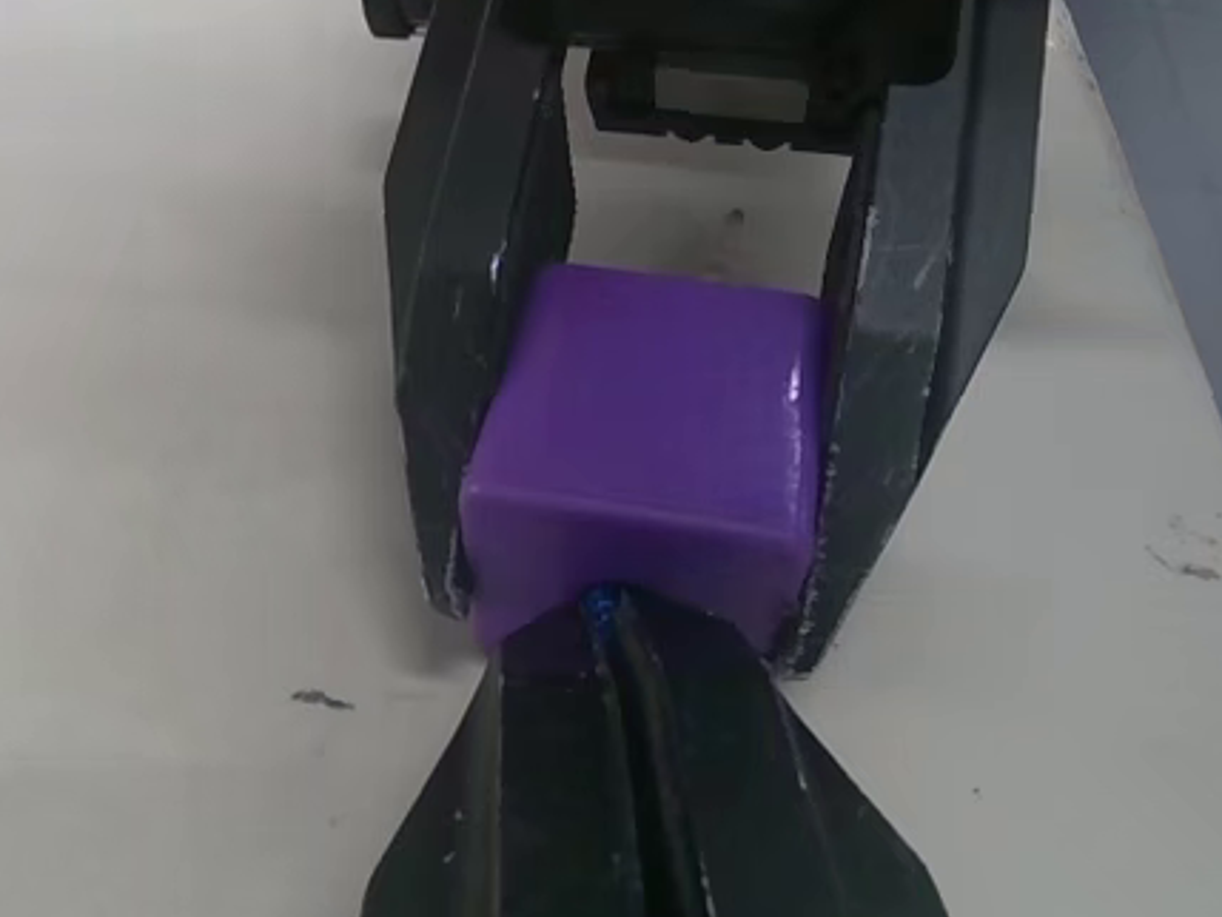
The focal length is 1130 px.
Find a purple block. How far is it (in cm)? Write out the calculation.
Pixel: (650, 454)
Edges: (474, 455), (819, 458)
Apparent size = √((819 - 474)² + (458 - 455)²) = 345 px
Real size ≈ 2.9 cm
Distance = focal length · real size / apparent size = 1130 · 2.9 / 345 = 9.5 cm
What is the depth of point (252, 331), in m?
0.14
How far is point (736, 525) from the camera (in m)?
0.09
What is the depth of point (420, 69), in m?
0.11
